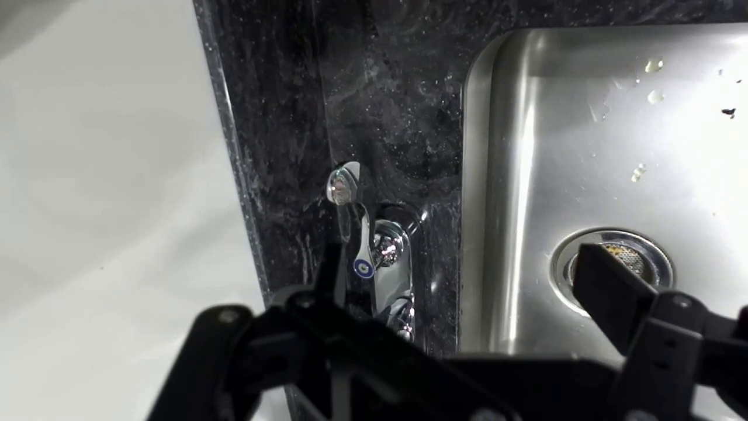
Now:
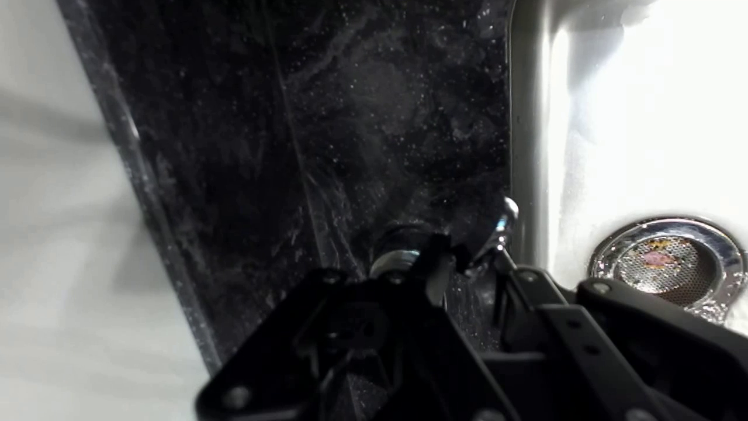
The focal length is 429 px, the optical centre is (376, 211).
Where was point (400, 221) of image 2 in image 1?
[391, 201]
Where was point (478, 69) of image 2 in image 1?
[443, 111]
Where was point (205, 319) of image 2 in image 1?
[258, 239]
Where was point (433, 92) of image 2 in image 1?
[416, 121]
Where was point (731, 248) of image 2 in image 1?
[664, 261]
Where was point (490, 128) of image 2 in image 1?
[449, 148]
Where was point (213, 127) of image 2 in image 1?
[276, 130]
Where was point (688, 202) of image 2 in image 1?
[632, 220]
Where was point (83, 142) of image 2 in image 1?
[211, 137]
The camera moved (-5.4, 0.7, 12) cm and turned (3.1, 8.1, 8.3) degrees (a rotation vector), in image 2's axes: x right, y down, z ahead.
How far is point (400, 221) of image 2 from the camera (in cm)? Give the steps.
Same point in image 1: (391, 201)
Lens distortion: small
Corrected for the turn = (391, 201) rotated by (-3.1, -8.1, -8.3) degrees = (330, 227)
Disparity in x = 330 - 400 = -70 px
Pixels from centre = 330 - 376 = -46 px
Depth = (focal length * move right - pixels from centre * move ahead) / disparity = (429 * (-5.4) - (-46) * 12) / (-70) = (-2316.6 - (-552)) / (-70) = -1764.6 / (-70) = 25.2 cm
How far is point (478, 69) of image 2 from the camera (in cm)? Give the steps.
Same point in image 1: (443, 111)
Lens distortion: small
Corrected for the turn = (443, 111) rotated by (-3.1, -8.1, -8.3) degrees = (368, 132)
Disparity in x = 368 - 478 = -110 px
Pixels from centre = 368 - 376 = -8 px
Depth = (focal length * move right - pixels from centre * move ahead) / disparity = (429 * (-5.4) - (-8) * 12) / (-110) = (-2316.6 - (-96)) / (-110) = -2220.6 / (-110) = 20.2 cm
